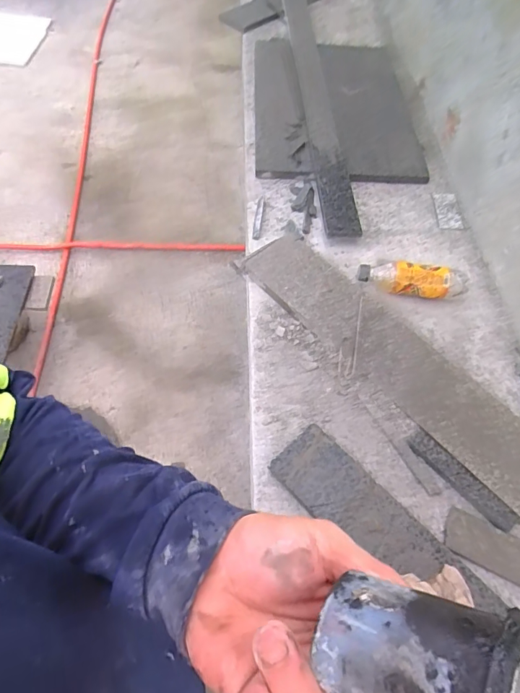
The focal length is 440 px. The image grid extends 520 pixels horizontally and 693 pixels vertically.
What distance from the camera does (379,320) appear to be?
28.74 inches

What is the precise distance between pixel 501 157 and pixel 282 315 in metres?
0.481

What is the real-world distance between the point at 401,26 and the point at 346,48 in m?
0.147

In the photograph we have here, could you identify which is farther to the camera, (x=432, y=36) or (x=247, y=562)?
(x=432, y=36)

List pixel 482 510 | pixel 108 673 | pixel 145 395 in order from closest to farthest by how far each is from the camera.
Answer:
1. pixel 108 673
2. pixel 482 510
3. pixel 145 395

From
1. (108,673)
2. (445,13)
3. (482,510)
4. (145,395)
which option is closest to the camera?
(108,673)

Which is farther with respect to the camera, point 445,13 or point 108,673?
point 445,13

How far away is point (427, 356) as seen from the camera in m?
0.698

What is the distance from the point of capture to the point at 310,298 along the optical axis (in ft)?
2.455

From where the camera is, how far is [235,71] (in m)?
2.138

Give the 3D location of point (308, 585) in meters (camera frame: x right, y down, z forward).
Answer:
(0.022, 0.111, 0.204)

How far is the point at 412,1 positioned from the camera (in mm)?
1105

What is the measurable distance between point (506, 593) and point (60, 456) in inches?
21.85

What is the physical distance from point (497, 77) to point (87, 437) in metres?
0.896

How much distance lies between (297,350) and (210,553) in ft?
1.660

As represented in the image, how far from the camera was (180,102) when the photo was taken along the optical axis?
6.931 feet

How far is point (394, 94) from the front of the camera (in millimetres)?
1071

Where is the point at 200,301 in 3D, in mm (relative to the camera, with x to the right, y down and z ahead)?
(-222, -168, 1643)

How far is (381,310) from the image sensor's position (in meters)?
0.747

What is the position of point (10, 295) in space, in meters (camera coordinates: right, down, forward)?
(-0.740, -0.151, 1.305)

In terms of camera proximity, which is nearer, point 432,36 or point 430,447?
point 430,447

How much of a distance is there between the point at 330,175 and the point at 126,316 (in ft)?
3.210

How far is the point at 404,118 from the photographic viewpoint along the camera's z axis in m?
1.015
